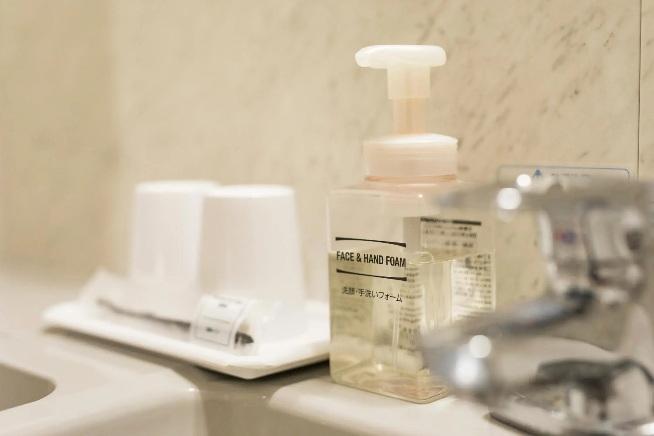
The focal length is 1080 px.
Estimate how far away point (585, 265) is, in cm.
42.6
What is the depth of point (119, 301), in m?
0.64
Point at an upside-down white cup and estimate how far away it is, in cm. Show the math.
Position in the image: (167, 244)
Edges: (165, 316), (170, 180)
Apparent size = √((170 − 165)² + (316 − 180)²) = 136 px
True size ≈ 8.3 cm
Depth = focal length × true size / apparent size = 1080 × 8.3 / 136 = 65.9 cm
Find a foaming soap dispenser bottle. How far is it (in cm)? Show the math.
Position in the image: (401, 244)
Edges: (393, 395), (414, 48)
Apparent size = √((414 − 393)² + (395 − 48)²) = 348 px
True size ≈ 16.6 cm
Depth = focal length × true size / apparent size = 1080 × 16.6 / 348 = 51.5 cm
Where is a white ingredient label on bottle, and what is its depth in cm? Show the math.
Position in the image: (464, 264)
Edges: (440, 218), (483, 312)
Apparent size = √((483 − 440)² + (312 − 218)²) = 103 px
True size ≈ 5.0 cm
Depth = focal length × true size / apparent size = 1080 × 5.0 / 103 = 52.4 cm
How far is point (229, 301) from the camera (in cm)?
56.5
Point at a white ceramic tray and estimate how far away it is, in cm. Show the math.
Position in the image: (198, 352)
Edges: (45, 323), (327, 354)
Apparent size = √((327 − 45)² + (354 − 323)²) = 284 px
True size ≈ 15.1 cm
Depth = focal length × true size / apparent size = 1080 × 15.1 / 284 = 57.4 cm
